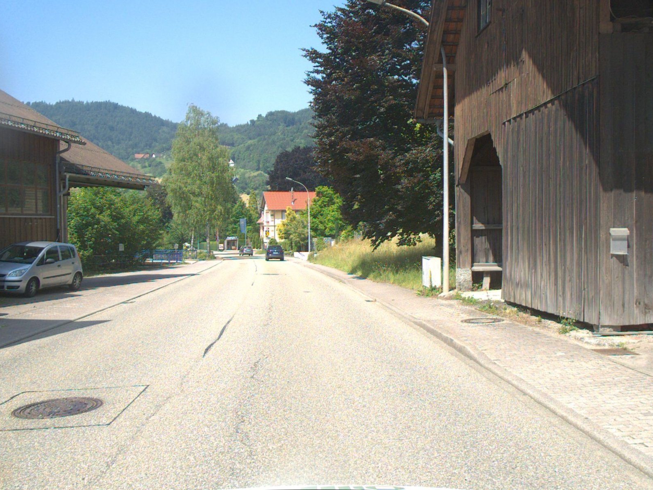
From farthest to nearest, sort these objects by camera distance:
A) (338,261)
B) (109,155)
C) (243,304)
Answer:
(338,261)
(109,155)
(243,304)

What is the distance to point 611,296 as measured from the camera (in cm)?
945

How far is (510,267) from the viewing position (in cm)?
1329

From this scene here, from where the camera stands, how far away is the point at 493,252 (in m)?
17.7

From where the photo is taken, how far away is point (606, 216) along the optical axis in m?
9.43

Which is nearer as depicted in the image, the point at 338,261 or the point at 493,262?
the point at 493,262

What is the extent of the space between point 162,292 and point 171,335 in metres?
11.7

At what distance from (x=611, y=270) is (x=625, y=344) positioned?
1035mm

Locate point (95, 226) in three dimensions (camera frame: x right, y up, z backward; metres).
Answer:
(-15.13, 1.19, -43.00)

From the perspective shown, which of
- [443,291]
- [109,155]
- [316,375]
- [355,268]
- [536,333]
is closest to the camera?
[316,375]

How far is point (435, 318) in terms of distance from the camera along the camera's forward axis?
1300 centimetres

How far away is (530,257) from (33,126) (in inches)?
712

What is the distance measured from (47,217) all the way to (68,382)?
61.7 feet

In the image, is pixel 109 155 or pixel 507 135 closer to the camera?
pixel 507 135

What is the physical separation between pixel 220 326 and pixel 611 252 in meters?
6.62

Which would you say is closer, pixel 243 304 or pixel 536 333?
pixel 536 333

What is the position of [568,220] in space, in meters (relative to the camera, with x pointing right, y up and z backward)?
(3.84, 0.37, -10.52)

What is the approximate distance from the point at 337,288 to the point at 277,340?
12.8m

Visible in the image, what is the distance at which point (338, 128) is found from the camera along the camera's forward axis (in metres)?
24.5

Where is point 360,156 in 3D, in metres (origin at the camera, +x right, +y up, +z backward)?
(1.17, 2.92, -22.86)

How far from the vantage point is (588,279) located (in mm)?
9793

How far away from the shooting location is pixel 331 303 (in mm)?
17074

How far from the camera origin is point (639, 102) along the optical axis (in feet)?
30.7
